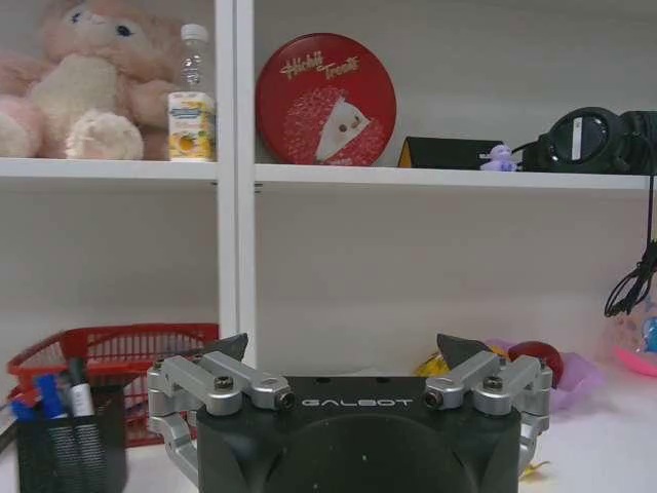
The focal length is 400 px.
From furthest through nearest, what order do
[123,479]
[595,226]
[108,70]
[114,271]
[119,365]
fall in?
[595,226] → [114,271] → [108,70] → [119,365] → [123,479]

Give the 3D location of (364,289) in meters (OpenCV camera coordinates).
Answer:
(0.073, 0.069, 0.712)

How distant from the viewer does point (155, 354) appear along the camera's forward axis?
0.634 m

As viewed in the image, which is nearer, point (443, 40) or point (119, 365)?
point (119, 365)

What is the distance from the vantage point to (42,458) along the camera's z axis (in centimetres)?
35.4

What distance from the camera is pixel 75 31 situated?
0.512 meters

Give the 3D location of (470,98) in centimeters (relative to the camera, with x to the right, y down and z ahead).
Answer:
(26.4, -27.4, 71.7)

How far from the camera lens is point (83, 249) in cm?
62.2

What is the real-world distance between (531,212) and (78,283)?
79.8 cm

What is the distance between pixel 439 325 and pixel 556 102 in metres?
0.474

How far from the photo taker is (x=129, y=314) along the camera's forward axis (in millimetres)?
642

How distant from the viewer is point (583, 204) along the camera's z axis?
0.777 meters

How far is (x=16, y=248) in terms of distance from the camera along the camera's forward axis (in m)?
0.605

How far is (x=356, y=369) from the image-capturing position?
2.362ft

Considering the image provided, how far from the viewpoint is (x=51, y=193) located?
0.607 m

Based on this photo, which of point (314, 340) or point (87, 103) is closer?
point (87, 103)

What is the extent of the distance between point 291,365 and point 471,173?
1.429 ft

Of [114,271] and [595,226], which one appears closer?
[114,271]

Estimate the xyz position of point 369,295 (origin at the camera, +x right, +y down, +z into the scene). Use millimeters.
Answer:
(80, 80, 714)

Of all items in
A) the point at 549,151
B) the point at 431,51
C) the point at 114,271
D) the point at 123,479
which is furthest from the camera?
the point at 431,51

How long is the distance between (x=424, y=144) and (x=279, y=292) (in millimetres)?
334

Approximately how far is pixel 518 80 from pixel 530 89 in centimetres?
2.9

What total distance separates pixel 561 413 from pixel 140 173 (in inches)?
25.72
